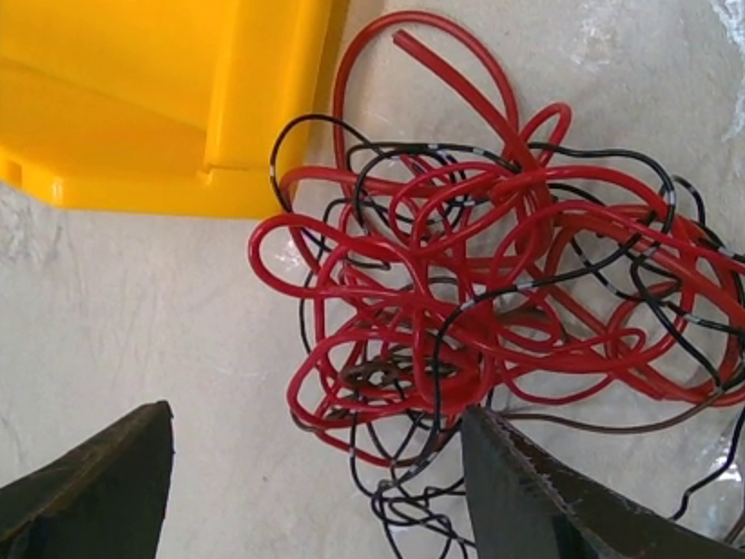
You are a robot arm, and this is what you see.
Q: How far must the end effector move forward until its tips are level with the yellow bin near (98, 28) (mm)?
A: Counting only the direction the gripper points, the yellow bin near (98, 28) is ahead of the jaw tips by 168mm.
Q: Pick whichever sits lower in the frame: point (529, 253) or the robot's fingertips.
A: In the frame, the robot's fingertips appear lower than point (529, 253).
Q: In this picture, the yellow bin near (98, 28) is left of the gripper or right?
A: Measured against the claw, the yellow bin near (98, 28) lies left.
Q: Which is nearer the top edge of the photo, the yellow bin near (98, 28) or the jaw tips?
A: The yellow bin near (98, 28) is nearer the top of the photo than the jaw tips.
